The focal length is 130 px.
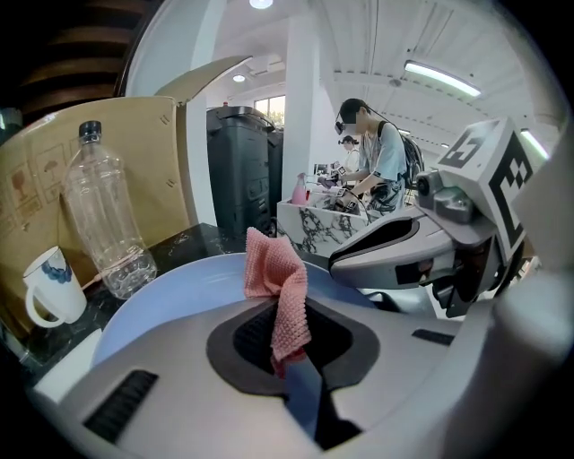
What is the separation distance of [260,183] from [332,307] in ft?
3.072

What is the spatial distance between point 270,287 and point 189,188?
21.80 inches

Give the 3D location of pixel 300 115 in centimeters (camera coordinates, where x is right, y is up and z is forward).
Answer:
(9.9, 89.7, 86.6)

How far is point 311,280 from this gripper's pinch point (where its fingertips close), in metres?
0.041

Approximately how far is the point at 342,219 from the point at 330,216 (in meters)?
0.054

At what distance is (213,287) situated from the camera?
5.34 inches

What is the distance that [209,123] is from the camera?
1.738 feet

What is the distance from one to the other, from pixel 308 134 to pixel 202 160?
82.0 centimetres

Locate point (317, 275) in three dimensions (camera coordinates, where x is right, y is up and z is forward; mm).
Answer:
(32, -50, 145)

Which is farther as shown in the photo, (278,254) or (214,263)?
(214,263)

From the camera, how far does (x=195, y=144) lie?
40.3 centimetres

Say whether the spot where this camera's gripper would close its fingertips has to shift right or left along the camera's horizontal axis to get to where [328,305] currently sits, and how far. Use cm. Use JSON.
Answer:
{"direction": "right", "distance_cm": 1.9}

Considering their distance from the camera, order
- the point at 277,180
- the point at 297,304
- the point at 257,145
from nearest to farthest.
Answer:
the point at 297,304 → the point at 257,145 → the point at 277,180

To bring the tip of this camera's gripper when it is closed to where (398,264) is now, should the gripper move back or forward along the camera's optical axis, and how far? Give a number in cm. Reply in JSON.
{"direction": "back", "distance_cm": 3.4}

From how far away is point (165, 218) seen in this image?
22.7 centimetres

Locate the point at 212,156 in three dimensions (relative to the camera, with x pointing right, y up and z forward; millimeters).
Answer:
(-411, 403, 627)

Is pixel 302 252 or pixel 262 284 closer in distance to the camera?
pixel 262 284

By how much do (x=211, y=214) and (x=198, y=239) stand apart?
1.193 feet

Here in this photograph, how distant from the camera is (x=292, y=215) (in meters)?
0.682

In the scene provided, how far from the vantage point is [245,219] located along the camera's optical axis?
82.5 centimetres

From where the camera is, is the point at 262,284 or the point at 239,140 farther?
the point at 239,140

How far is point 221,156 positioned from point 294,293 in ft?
2.589

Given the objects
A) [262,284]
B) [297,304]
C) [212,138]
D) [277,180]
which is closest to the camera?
[297,304]

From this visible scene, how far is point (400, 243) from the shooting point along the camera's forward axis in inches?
3.31

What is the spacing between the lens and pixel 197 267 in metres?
0.133

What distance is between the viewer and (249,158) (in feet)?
2.431

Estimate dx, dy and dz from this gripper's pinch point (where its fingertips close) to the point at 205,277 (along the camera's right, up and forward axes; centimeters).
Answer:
(-10.0, 0.1, 2.5)
